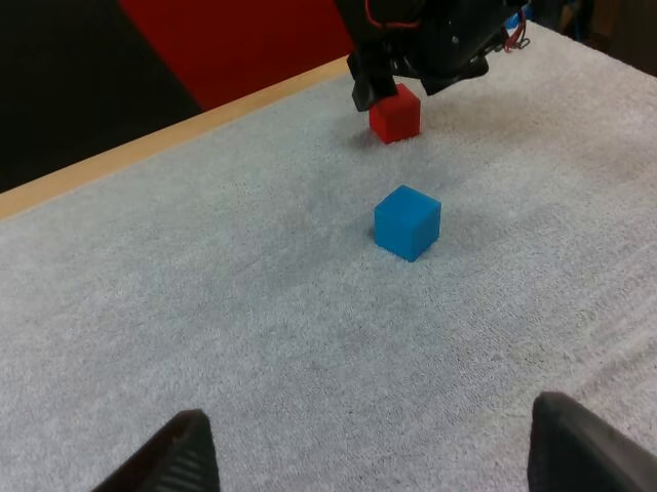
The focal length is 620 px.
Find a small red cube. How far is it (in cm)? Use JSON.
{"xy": [393, 115], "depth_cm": 58.8}
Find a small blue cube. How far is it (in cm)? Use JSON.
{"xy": [407, 217], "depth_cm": 46.6}
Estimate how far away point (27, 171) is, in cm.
86.8
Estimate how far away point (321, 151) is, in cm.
61.1
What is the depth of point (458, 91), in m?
0.670
